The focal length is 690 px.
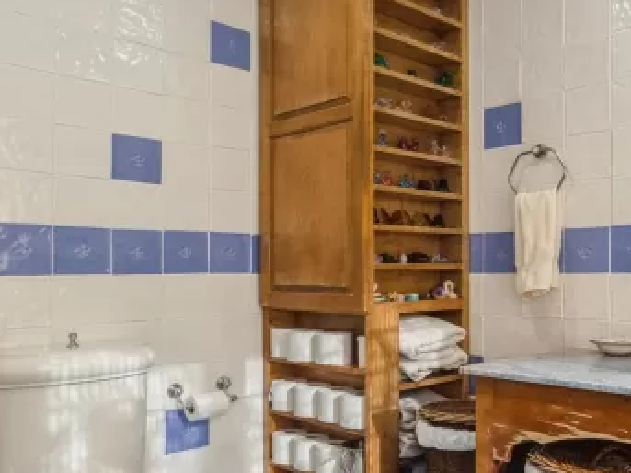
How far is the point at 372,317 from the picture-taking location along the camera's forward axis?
2112 millimetres

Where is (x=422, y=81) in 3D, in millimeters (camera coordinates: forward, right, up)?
(2296, 361, 510)

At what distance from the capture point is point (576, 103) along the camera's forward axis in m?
2.05

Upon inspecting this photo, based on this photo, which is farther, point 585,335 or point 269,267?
point 269,267

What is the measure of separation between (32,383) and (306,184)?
101 cm

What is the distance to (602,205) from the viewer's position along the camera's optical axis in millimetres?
1951

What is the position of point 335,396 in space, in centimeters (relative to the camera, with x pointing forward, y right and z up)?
(219, 7, -51)

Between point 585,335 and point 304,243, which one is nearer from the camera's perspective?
point 585,335

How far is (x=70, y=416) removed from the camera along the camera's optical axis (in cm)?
190

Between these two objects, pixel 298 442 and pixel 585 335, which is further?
pixel 298 442

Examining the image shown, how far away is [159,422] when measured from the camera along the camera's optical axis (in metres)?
2.29

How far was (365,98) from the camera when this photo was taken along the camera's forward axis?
217cm

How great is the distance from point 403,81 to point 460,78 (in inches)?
9.6

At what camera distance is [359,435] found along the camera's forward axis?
2227 mm

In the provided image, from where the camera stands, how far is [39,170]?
6.99ft

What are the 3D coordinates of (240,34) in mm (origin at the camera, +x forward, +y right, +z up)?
(2577, -245, 705)

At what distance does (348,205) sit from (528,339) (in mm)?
729

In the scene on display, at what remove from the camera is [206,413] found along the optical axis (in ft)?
7.41

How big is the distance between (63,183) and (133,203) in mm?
207

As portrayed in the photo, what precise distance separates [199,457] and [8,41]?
1.36 m

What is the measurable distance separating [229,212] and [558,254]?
114 cm
